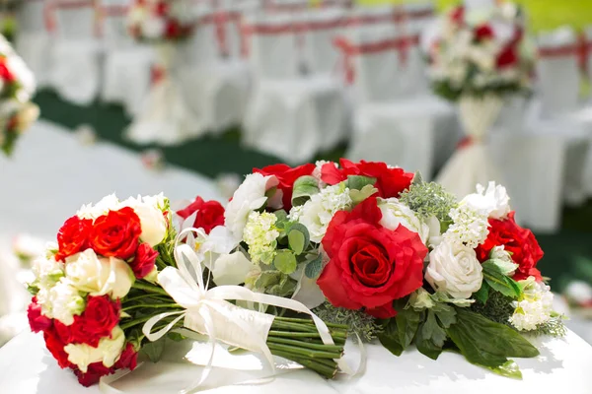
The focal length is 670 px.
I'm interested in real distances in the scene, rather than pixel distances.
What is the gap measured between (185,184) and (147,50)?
2641 mm

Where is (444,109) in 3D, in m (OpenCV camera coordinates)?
(1.03, -0.61, 4.65)

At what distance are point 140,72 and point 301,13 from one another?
5.75ft

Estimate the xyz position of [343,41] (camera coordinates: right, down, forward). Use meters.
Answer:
(0.36, -1.17, 5.03)

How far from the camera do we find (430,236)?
48.2 inches

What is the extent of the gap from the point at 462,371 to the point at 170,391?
485 millimetres

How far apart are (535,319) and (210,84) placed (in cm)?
529

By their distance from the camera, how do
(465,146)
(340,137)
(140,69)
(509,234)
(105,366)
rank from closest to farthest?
(105,366) < (509,234) < (465,146) < (340,137) < (140,69)

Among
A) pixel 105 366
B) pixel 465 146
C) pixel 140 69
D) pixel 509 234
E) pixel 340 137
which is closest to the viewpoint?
pixel 105 366

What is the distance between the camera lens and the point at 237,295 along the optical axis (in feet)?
3.81

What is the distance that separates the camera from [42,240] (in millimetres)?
3877

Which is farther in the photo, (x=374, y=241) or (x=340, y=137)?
(x=340, y=137)

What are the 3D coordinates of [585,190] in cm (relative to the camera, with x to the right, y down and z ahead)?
(203, -4, 468)

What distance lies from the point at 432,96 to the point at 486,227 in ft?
13.4

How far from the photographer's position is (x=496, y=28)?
3646 mm

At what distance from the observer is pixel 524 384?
1092mm

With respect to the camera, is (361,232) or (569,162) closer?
(361,232)

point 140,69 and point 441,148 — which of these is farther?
point 140,69

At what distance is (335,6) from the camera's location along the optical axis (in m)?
7.32

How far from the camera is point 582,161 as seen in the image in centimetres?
453

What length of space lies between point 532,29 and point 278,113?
14.1 feet

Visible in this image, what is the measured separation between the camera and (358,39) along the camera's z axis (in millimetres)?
4715

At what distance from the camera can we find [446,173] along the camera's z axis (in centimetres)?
408
